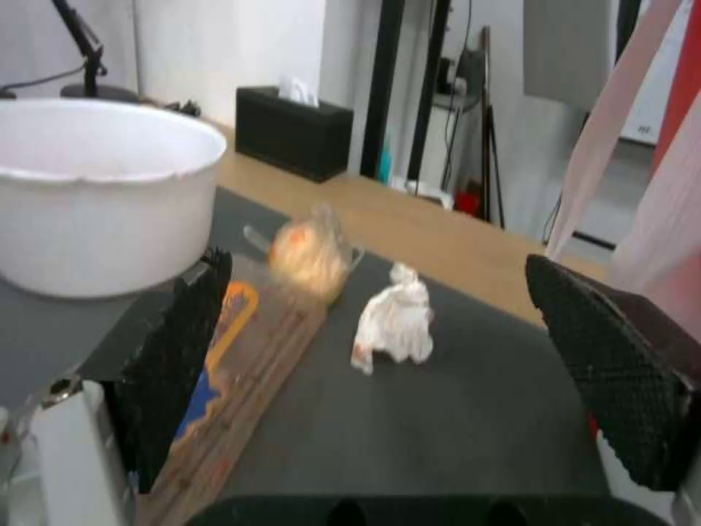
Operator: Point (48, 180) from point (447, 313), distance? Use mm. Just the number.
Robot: 374
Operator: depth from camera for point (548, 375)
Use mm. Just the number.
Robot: 355
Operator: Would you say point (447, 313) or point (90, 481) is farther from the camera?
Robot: point (447, 313)
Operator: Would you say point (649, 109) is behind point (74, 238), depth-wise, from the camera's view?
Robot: yes
